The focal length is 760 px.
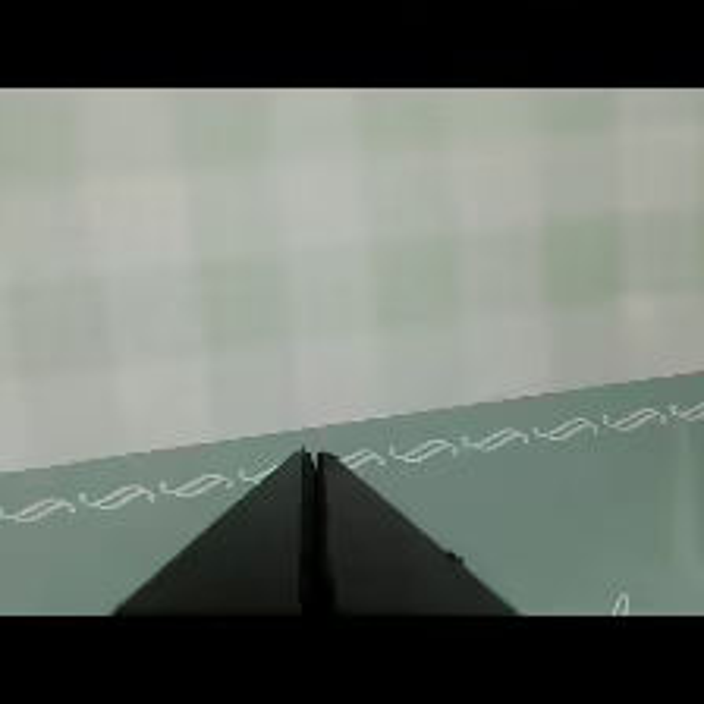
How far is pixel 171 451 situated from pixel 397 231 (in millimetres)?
140

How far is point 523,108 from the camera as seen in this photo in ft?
1.10

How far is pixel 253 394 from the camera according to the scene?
0.34 m

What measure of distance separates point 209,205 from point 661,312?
215 millimetres

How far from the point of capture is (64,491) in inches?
13.05

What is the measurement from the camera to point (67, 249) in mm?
318

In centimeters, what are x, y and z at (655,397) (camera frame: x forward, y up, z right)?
(36.2, -1.6, 15.7)

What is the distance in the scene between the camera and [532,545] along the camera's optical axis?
1.195 ft

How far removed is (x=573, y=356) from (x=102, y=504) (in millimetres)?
226

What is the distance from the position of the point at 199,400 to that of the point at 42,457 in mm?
72

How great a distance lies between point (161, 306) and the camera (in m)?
0.33

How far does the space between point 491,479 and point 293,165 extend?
171mm

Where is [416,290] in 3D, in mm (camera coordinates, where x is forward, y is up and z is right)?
(340, 33, 40)

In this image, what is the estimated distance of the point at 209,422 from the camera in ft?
1.10

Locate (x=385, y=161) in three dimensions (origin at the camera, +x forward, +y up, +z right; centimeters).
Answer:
(33.0, 8.9, 2.5)

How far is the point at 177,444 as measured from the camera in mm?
335

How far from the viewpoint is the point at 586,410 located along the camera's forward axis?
1.175 feet

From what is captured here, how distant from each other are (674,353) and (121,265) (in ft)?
0.85
